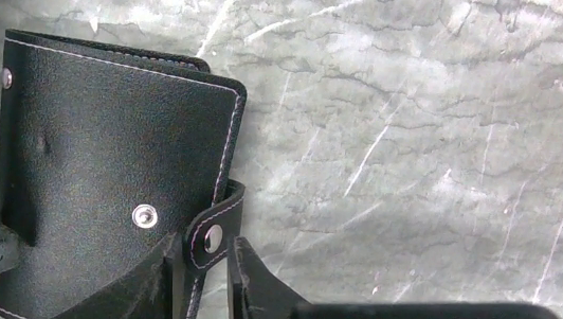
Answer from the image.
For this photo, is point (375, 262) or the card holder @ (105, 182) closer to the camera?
The card holder @ (105, 182).

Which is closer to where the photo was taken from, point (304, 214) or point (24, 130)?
Point (24, 130).

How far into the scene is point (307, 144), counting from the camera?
18.2 cm.

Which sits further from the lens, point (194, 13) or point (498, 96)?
Point (498, 96).

